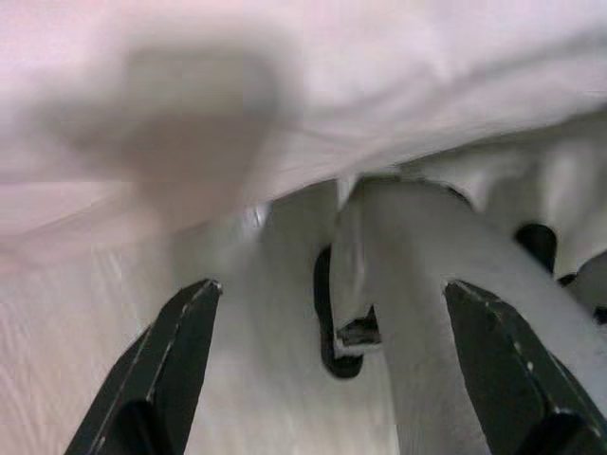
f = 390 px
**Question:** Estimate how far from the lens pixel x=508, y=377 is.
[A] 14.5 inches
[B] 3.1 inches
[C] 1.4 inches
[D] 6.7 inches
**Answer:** [B]

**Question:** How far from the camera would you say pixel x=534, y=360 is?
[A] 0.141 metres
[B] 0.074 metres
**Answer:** [B]

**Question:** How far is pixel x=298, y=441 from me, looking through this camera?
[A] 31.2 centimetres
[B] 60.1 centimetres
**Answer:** [B]

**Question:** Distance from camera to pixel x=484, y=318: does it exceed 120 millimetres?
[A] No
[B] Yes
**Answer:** [A]

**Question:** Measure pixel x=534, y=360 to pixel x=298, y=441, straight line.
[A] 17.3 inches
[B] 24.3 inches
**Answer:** [B]

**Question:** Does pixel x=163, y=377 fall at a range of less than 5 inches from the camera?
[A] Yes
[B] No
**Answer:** [A]

